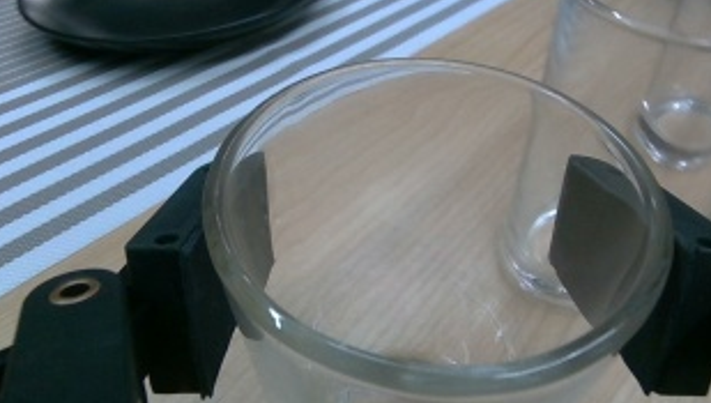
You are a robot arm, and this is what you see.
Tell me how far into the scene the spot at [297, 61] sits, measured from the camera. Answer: 0.310 m
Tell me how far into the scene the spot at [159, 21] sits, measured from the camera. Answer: 0.338 m
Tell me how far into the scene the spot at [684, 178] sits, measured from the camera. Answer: 0.121 m
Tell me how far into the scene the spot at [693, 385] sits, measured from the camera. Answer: 0.077 m
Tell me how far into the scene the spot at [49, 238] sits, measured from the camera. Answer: 0.212 m
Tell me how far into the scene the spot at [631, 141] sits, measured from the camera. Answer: 0.121 m
